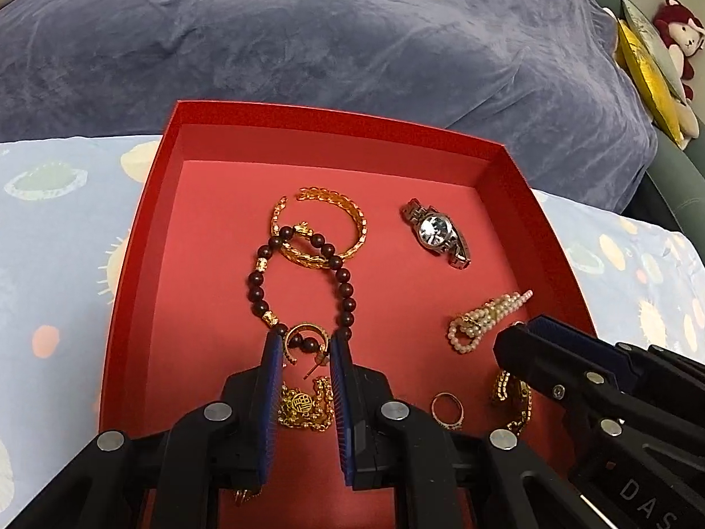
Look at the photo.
[request] How far does the camera sit from the watch? Round it.
[reply] 22 cm
[request] Estimate how far from the lens the shallow red cardboard tray is. Round it.
[reply] 17 cm
[request] Find the depth of the bedsheet at pixel (32,271). Round it.
[reply] 16 cm
[request] Please, the length of the watch? Round it.
[reply] 6 cm
